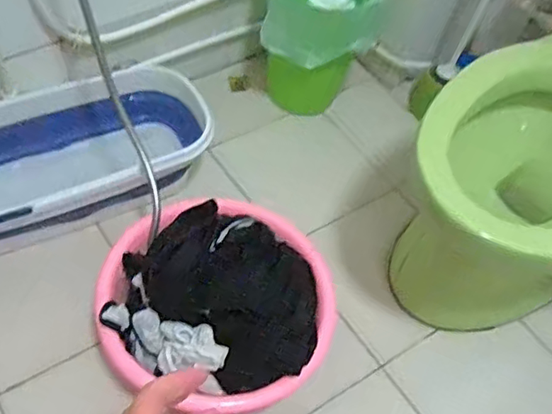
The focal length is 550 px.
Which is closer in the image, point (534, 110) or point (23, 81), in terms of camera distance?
point (534, 110)

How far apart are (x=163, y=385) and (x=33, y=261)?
0.736m

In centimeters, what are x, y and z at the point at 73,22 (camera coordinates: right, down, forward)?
(-38.1, -33.7, 105.2)

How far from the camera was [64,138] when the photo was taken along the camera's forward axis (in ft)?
3.696

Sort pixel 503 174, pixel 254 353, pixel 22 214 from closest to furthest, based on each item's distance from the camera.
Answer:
1. pixel 254 353
2. pixel 22 214
3. pixel 503 174

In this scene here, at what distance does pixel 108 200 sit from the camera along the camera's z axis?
0.981 m

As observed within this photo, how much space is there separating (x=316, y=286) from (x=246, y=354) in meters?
0.172

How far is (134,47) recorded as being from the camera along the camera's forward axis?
1.191 metres

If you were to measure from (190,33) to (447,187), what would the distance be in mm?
681

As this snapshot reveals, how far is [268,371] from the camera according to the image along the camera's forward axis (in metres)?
0.799

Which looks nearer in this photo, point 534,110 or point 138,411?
point 138,411

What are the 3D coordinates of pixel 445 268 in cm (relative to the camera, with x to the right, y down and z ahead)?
(30.4, 11.7, 102.4)

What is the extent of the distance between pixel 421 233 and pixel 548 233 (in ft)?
0.804

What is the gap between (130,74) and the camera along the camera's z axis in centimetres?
121.5

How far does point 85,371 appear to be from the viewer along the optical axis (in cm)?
88.7

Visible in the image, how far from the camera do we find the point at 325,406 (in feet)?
3.090

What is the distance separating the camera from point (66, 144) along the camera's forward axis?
113.4cm

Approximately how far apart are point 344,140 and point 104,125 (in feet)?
1.821

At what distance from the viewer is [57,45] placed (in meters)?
1.060

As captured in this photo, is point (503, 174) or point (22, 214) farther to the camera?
point (503, 174)

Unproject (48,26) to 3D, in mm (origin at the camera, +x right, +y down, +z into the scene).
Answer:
(-419, -324, 1028)

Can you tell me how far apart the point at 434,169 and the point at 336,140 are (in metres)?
0.505

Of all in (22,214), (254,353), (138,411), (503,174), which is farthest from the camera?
(503,174)
